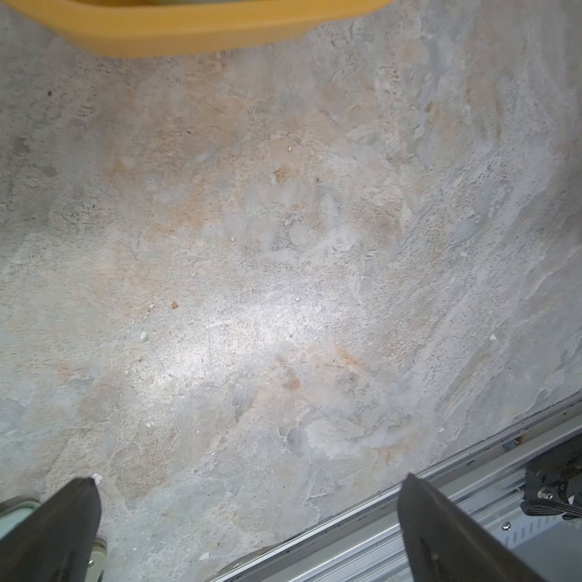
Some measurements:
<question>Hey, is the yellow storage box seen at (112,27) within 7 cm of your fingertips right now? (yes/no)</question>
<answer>No.</answer>
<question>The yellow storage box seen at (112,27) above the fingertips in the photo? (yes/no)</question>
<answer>Yes.</answer>
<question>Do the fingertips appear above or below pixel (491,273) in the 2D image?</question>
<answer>Below.</answer>
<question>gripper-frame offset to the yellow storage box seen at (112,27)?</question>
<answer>Left 3.6 cm, up 11.0 cm, forward 4.3 cm.</answer>
